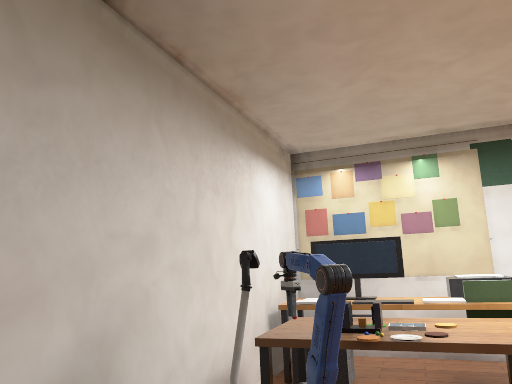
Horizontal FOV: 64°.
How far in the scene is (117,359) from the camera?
2146 millimetres

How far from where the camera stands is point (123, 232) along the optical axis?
90.26 inches

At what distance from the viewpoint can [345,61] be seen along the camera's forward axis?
3165 millimetres

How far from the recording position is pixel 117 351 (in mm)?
2152

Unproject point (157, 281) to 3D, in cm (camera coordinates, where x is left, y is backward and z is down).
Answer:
(61.3, -254.6, 55.7)

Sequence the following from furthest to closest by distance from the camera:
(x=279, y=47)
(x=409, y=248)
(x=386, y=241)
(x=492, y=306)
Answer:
(x=409, y=248), (x=386, y=241), (x=492, y=306), (x=279, y=47)

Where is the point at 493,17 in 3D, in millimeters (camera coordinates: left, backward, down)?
(-1545, -2660, -1135)

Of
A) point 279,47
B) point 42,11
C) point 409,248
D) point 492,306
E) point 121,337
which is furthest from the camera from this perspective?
point 409,248

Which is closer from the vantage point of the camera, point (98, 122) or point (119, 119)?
point (98, 122)

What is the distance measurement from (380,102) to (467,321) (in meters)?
2.169

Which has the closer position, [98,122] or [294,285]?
[294,285]

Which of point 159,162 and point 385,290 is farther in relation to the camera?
point 385,290

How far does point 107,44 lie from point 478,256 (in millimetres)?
4533

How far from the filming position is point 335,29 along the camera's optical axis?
8.923 feet

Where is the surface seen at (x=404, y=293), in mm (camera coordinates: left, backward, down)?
(-1828, -5035, 1249)

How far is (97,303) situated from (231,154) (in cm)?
208.9

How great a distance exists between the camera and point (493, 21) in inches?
106.54

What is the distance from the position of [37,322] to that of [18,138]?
77.9 cm

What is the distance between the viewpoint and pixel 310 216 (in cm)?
557.0

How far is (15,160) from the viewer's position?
170.1 centimetres

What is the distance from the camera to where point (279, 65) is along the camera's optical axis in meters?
3.184

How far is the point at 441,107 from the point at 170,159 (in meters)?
2.956

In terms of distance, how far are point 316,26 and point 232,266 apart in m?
2.067
